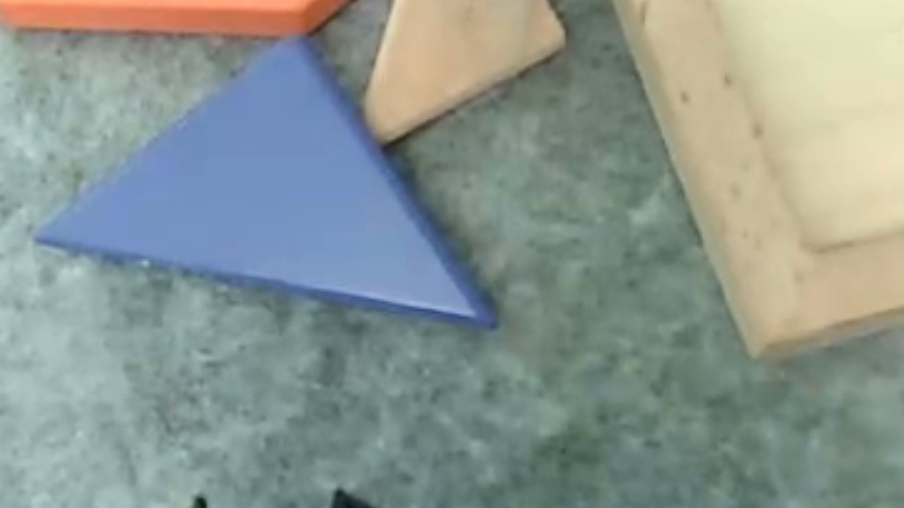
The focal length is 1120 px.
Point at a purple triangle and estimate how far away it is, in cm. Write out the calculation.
Pixel: (265, 197)
Edge pixels: (263, 287), (307, 42)
Apparent size = sqrt((307 - 263)^2 + (287 - 42)^2) = 249 px
True size ≈ 3.4 cm
Distance from the camera = focal length * true size / apparent size = 1120 * 3.4 / 249 = 15.3 cm
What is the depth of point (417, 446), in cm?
15.4
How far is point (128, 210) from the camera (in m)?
0.159
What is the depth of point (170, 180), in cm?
15.8
